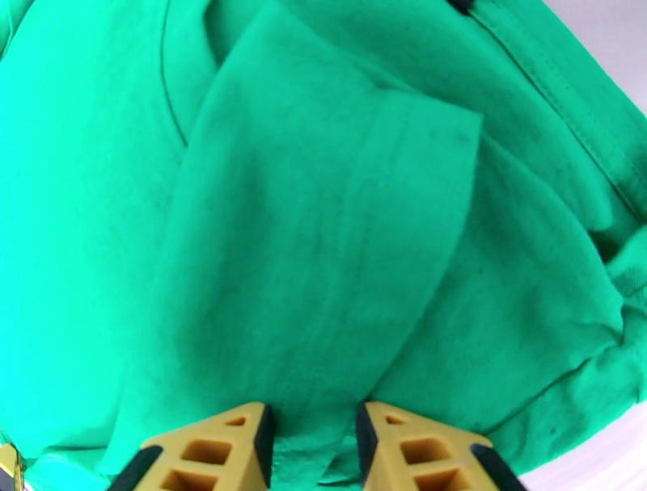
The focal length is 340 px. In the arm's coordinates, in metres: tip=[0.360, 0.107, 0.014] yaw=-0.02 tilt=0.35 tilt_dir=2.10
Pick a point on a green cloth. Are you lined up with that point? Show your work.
Green cloth: at (308, 208)
Going straight down, the gripper lands at: (330, 417)
Error right in the picture ≈ -0.005 m
Error up in the picture ≈ 0.059 m
Picture right, in the arm's axes = (cos(yaw), sin(yaw)) = (cos(-0.02), sin(-0.02)) = (1.000, -0.020)
Picture up, in the arm's axes = (-sin(yaw), cos(yaw)) = (0.020, 1.000)
Move = error right × picture right + error up × picture up = -0.005 × (1.000, -0.020) + 0.059 × (0.020, 1.000) = (-0.004, 0.059) m
New position = tip + move = (0.360, 0.107) + (-0.004, 0.059) = (0.356, 0.166) m
Length of the move = √((-0.004)² + 0.059²) = 0.059 m
Lined up (within 0.02 m)? 0.059 ≥ 0.02, so no
